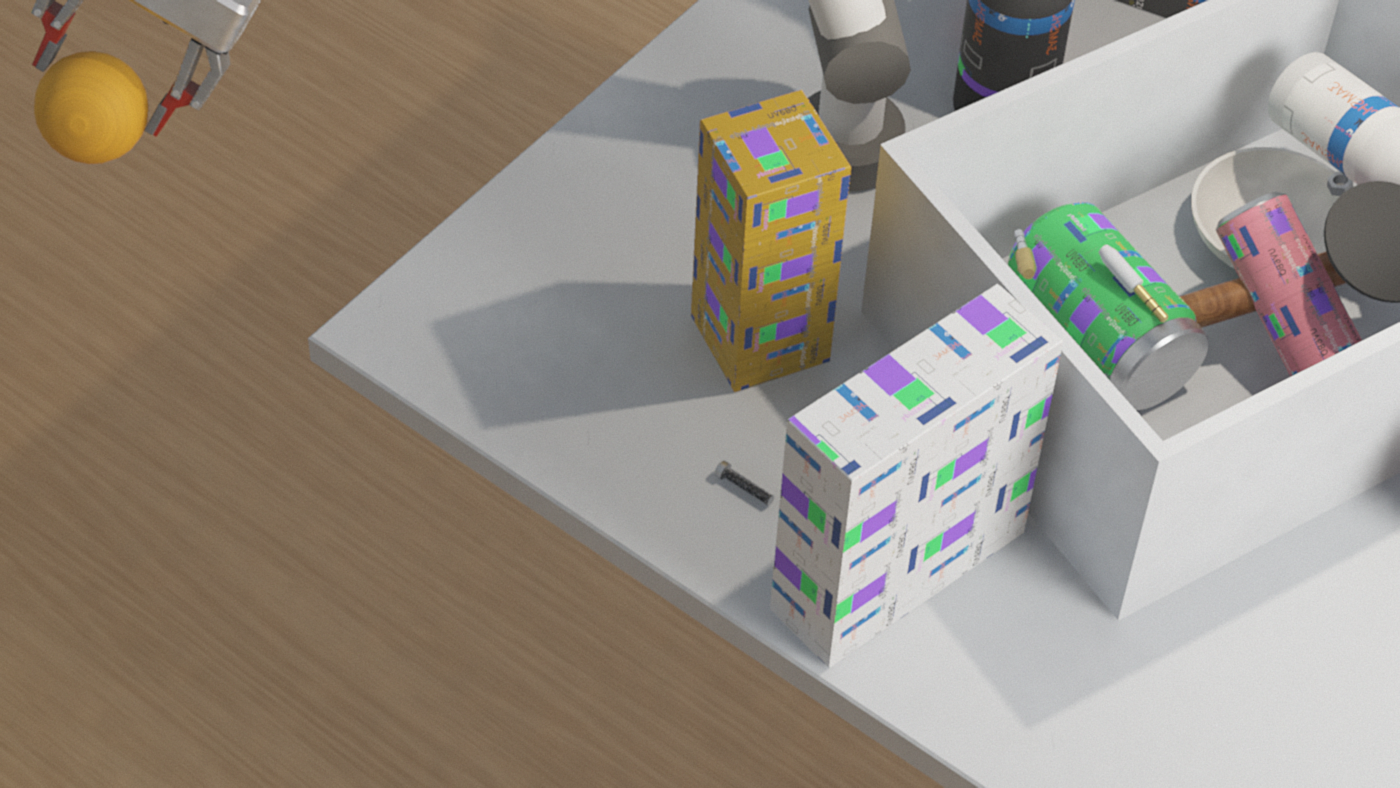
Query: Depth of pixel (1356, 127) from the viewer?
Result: 6.4 ft
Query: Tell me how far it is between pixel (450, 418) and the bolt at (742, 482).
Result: 0.7 ft
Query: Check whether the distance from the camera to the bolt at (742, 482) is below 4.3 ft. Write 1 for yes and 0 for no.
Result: 0
